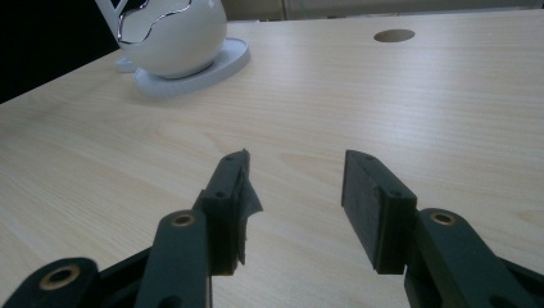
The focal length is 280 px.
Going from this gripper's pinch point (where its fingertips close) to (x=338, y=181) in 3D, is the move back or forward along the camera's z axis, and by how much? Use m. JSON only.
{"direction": "forward", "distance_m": 0.081}

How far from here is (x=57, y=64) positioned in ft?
2.091

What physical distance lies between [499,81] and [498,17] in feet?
0.519

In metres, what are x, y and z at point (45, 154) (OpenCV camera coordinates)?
(-0.247, 0.000, 0.302)

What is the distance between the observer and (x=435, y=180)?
178mm

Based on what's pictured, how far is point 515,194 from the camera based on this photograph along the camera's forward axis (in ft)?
0.526

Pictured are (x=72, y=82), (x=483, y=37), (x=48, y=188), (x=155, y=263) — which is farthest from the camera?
(x=72, y=82)

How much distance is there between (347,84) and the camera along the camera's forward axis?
289 mm

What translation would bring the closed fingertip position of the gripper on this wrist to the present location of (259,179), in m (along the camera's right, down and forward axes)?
(-0.017, 0.010, 0.097)

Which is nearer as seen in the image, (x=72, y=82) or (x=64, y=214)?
(x=64, y=214)

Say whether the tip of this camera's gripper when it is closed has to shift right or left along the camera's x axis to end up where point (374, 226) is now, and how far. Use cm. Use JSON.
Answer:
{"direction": "right", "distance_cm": 2.0}

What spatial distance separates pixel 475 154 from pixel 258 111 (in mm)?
184

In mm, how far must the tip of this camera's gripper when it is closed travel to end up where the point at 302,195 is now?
81

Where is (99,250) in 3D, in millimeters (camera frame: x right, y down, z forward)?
(-116, 65, 187)

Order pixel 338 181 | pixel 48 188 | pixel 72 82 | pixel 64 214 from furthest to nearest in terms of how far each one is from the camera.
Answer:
pixel 72 82, pixel 48 188, pixel 64 214, pixel 338 181

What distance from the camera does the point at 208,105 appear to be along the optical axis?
31.1cm

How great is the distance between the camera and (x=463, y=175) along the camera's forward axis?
17.7 cm

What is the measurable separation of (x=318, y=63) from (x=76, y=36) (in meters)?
0.645

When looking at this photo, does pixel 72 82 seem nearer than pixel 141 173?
No

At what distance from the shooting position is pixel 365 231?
0.085 meters

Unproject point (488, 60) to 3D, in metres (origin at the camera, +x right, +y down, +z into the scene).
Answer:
(0.212, -0.092, 0.269)

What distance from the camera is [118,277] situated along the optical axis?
62 millimetres

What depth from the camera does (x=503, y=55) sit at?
0.270 metres

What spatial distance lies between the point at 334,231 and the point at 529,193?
0.373ft

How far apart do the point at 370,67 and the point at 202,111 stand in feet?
0.625

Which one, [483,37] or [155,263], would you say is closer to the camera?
[155,263]

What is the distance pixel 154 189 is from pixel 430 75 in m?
0.276
